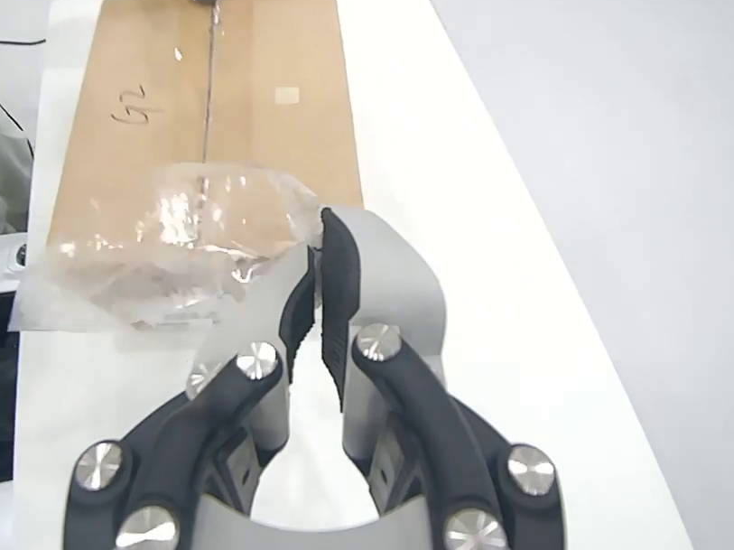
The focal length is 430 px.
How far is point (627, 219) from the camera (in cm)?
117.6
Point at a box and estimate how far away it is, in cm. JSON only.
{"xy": [275, 56], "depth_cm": 38.7}
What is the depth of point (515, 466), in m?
0.067
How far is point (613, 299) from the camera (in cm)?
107.9
